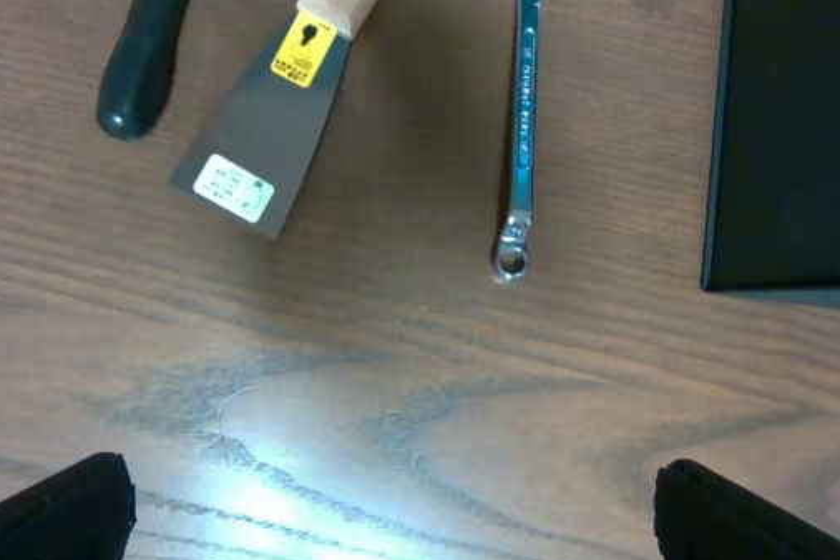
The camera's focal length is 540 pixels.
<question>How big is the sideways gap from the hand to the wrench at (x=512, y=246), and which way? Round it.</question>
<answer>My estimate is 5 centimetres to the right.</answer>
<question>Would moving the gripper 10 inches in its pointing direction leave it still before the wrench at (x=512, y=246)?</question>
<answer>No</answer>
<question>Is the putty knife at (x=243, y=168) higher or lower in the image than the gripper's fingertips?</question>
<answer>In the image, the putty knife at (x=243, y=168) appears higher than the gripper's fingertips.</answer>
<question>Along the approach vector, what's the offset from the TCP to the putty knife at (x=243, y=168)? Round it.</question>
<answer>16 centimetres forward.</answer>
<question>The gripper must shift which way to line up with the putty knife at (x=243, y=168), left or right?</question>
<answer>Left.</answer>
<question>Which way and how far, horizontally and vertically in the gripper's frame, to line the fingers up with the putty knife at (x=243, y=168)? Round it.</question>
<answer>Move the gripper 6 centimetres to the left and 2 centimetres up.</answer>
